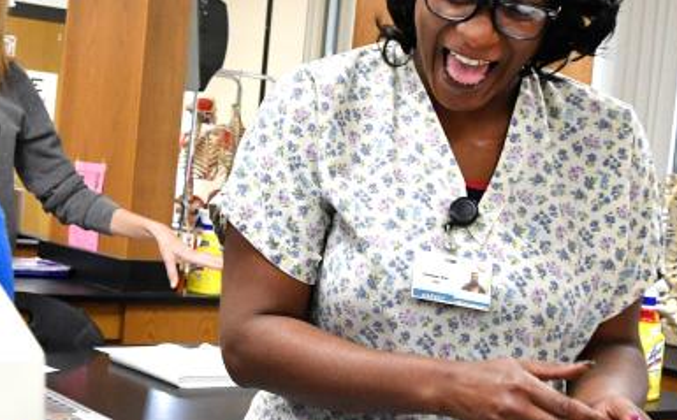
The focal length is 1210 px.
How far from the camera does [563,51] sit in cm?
153

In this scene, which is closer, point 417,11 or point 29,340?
point 29,340

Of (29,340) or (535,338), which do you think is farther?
(535,338)

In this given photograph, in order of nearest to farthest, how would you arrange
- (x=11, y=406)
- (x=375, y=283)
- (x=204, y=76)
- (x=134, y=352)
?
(x=11, y=406) → (x=375, y=283) → (x=134, y=352) → (x=204, y=76)

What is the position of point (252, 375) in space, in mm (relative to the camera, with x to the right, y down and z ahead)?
(-100, 191, 1378)

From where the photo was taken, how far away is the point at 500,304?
138 centimetres

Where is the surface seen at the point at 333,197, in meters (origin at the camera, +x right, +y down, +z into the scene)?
(-0.01, -0.01, 1.40)

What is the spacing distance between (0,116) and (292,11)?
4.98 m

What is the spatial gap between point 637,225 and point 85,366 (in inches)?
54.5

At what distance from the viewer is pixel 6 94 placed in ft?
10.4

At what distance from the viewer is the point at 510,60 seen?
1427 mm

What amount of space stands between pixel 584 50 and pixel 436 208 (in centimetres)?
29

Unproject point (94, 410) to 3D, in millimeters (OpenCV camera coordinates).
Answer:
(-432, 353, 2087)

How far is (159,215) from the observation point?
179 inches

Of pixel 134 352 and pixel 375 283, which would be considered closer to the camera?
pixel 375 283

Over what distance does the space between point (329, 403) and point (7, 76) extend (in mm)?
2119

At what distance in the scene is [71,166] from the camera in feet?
10.8

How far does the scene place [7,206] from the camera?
124 inches

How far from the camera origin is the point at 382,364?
1.26 metres

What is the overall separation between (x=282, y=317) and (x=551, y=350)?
0.32 m

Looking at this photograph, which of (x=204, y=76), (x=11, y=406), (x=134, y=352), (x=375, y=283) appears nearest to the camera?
(x=11, y=406)

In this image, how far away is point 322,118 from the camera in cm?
142

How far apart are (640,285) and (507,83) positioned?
0.31 meters
